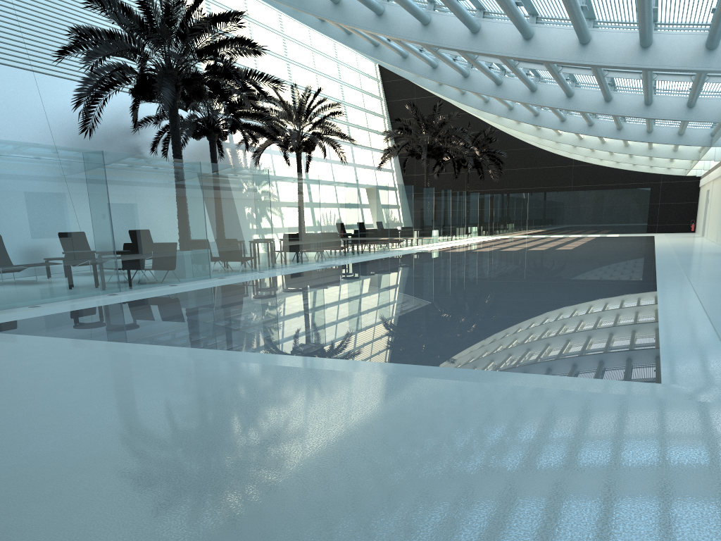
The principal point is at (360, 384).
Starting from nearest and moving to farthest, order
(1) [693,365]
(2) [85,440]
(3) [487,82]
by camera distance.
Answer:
(2) [85,440], (1) [693,365], (3) [487,82]

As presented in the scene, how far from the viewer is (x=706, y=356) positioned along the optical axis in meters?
5.64

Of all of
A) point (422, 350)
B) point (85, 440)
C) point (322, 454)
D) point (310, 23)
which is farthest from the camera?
point (310, 23)

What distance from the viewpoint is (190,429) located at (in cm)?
392

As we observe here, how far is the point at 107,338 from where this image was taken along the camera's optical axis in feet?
24.5

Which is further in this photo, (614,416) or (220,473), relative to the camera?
(614,416)

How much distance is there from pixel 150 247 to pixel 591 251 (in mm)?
16048

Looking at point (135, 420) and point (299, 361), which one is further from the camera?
point (299, 361)

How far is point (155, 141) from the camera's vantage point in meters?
21.3

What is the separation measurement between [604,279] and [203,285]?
8486 millimetres

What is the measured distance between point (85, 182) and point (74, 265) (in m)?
1.55

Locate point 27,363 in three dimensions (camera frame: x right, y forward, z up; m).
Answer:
(-3.26, 5.99, 0.21)

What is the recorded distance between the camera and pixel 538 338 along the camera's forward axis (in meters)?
6.75

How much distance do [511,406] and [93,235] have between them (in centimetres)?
991

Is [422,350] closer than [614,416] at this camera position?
No

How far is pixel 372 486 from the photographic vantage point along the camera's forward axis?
9.89ft

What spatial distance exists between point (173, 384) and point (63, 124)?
17.3 metres

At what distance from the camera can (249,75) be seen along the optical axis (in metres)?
14.6

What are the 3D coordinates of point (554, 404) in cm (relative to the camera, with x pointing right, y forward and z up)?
(134, 423, -14)

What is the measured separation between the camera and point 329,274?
51.1 ft

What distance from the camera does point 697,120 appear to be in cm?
1492

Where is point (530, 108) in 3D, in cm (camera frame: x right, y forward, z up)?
(566, 2043, 920)

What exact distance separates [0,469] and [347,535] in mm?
2078
